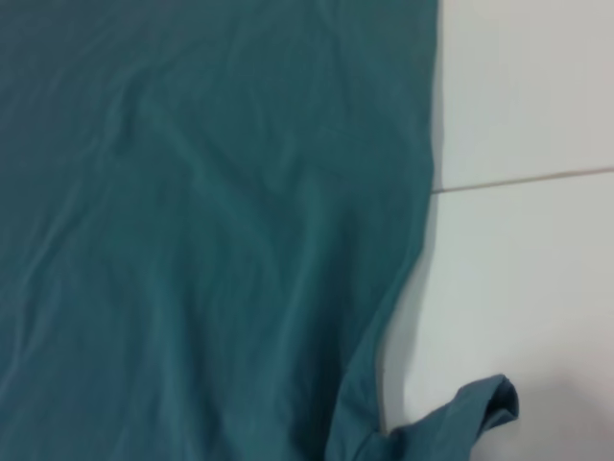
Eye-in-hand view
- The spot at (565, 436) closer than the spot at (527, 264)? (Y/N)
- Y
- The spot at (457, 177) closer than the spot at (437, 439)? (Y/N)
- N
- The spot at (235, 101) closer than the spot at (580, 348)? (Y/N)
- N
